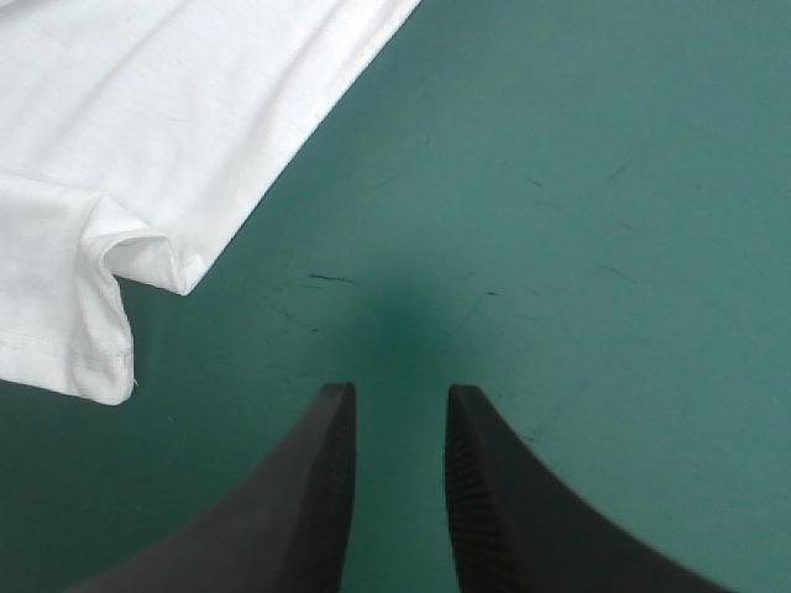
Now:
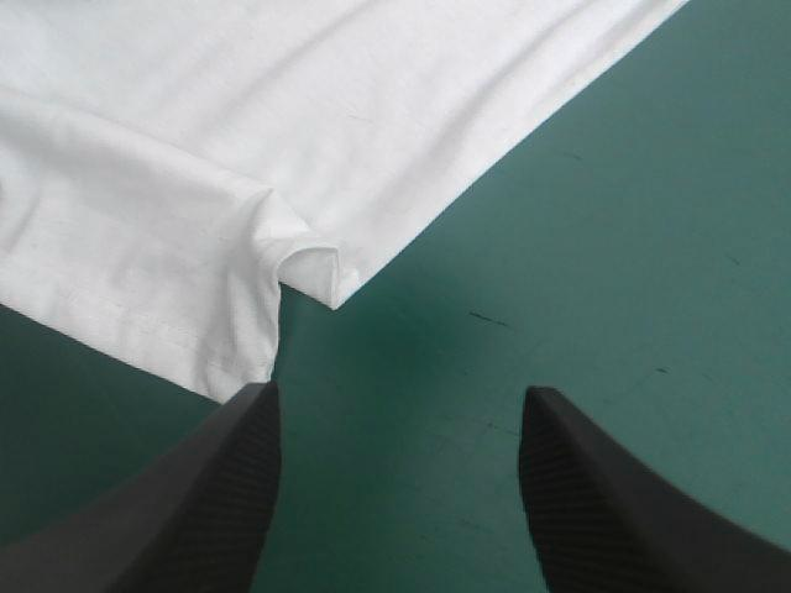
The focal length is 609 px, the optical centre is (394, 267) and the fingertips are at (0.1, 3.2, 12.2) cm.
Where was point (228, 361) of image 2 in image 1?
[89, 358]
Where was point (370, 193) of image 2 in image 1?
[200, 184]
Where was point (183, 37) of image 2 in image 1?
[11, 79]
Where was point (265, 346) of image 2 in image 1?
[117, 338]
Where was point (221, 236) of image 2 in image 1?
[67, 247]
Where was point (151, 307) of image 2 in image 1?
[17, 324]
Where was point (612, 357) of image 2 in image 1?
[446, 290]
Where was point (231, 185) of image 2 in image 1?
[64, 198]
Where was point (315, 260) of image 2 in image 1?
[152, 251]
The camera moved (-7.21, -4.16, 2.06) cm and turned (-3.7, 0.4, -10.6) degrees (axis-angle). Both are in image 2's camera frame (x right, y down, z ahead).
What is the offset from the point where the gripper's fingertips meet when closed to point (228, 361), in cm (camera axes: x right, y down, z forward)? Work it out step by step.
Match in image 1: (89, 358)
Lens distortion: small
Without the rotation = (89, 358) rotated by (3.7, -0.4, 10.6) degrees = (77, 261)
Parallax in x = 77 - 228 = -151 px
Pixels from centre = 77 - 394 = -317 px
Depth = (focal length · move right - pixels from centre · move ahead) / parallax = (609 · (-7.21) - (-317) · 2.06) / (-151) = (-4390.89 - (-653.02)) / (-151) = -3737.87 / (-151) = 24.8 cm
Right of the camera = (x - centre x) · depth / focal length = (228 - 394) · 24.8 / 609 = -6.8 cm
Down from the camera = (y - centre y) · depth / focal length = (361 - 267) · 24.8 / 609 = 3.8 cm
Offset = (right, down, depth) - fingertips = (-6.8, 3.8, 24.8) - (0.1, 3.2, 12.2) = (-6.9, 0.6, 12.6) cm
If I closed now, would that point be between the fingertips? no
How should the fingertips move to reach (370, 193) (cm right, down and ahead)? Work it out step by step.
Match in image 1: (200, 184)
Lens distortion: small
Without the rotation = (200, 184) rotated by (3.7, -0.4, 10.6) degrees = (215, 108)
Parallax in x = 215 - 370 = -155 px
Pixels from centre = 215 - 394 = -179 px
Depth = (focal length · move right - pixels from centre · move ahead) / parallax = (609 · (-7.21) - (-179) · 2.06) / (-155) = (-4390.89 - (-368.74)) / (-155) = -4022.15 / (-155) = 25.9 cm
Right of the camera = (x - centre x) · depth / focal length = (370 - 394) · 25.9 / 609 = -1.0 cm
Down from the camera = (y - centre y) · depth / focal length = (193 - 267) · 25.9 / 609 = -3.1 cm
Offset = (right, down, depth) - fingertips = (-1.0, -3.1, 25.9) - (0.1, 3.2, 12.2) = (-1.1, -6.3, 13.7) cm
If I closed now, would that point be between the fingertips? no
